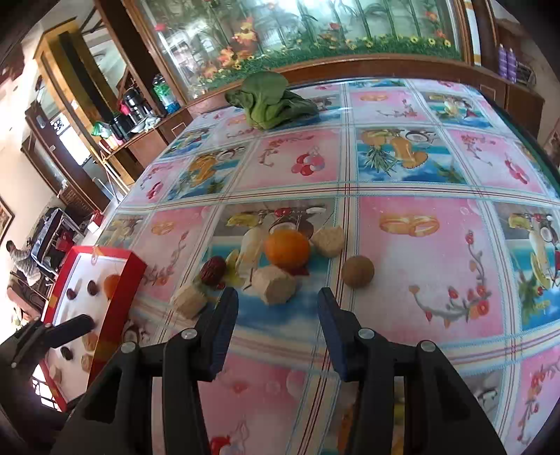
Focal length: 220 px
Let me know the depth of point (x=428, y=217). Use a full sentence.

The estimated depth of point (x=428, y=217) from the camera is 151mm.

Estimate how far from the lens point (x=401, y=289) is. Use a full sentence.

Relative to the camera, point (x=401, y=289) sits at a depth of 129mm.

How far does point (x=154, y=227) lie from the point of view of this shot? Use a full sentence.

The distance between the camera and point (x=154, y=227) comes out to 278mm.

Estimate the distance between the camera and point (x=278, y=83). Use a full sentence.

In camera coordinates, point (x=278, y=83) has a depth of 287mm.

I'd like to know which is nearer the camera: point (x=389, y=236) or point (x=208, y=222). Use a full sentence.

Weighing point (x=389, y=236) against point (x=208, y=222) for camera distance, the nearer is point (x=389, y=236).

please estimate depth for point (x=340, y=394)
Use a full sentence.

Looking through the camera, point (x=340, y=394) is about 102mm away.

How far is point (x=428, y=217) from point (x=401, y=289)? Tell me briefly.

Straight-line distance, point (x=428, y=217) to point (x=401, y=289): 72mm.

